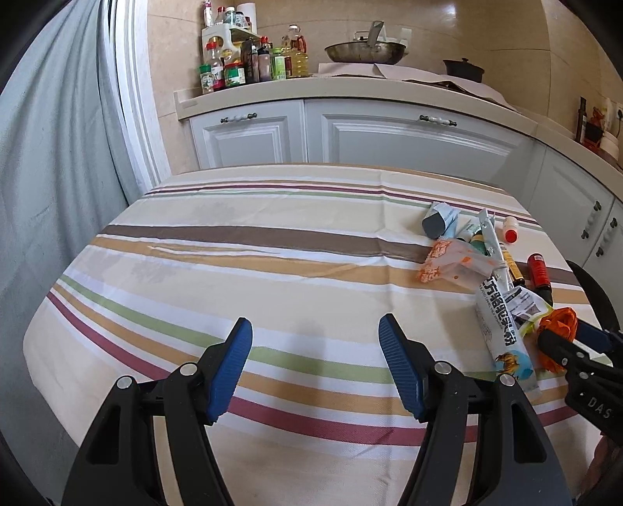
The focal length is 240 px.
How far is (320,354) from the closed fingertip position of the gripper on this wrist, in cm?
3.6

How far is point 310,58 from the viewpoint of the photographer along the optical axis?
0.720 metres

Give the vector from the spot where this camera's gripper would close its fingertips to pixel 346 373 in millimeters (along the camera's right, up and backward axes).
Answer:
(20, -37, -10)

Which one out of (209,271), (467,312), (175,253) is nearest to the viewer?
(467,312)

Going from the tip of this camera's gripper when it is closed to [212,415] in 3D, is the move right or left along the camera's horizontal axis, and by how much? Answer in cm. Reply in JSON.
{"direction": "left", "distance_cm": 3.3}

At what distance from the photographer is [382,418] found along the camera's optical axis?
0.116m

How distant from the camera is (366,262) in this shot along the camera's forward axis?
21.8cm

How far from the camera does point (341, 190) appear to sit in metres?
0.334

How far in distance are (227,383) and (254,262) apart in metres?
0.155

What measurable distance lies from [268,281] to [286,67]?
2.995ft

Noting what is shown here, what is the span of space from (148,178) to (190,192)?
1.063 ft

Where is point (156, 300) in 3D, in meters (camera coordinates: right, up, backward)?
(-0.151, -0.037, -0.190)

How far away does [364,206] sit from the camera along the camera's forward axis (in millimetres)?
300

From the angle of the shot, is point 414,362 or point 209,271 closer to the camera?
point 414,362

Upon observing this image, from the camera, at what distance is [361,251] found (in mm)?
230

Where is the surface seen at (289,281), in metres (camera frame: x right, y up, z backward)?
(-0.022, -0.018, -0.204)

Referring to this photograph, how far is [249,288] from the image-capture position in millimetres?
200

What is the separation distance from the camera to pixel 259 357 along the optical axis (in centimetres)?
15.1

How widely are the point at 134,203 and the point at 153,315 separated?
0.349m

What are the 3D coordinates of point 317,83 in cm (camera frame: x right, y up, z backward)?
(0.8, 48.5, -52.0)

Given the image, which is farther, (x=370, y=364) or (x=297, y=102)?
(x=297, y=102)

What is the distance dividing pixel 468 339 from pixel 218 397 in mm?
172

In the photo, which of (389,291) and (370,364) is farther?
(389,291)

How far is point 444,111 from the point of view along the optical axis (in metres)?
0.520

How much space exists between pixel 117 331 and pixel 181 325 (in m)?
0.076

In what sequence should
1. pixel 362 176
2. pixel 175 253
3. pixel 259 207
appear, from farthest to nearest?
1. pixel 362 176
2. pixel 259 207
3. pixel 175 253

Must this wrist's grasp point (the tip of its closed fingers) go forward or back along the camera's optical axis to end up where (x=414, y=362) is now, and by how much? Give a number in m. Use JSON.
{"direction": "back", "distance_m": 0.051}
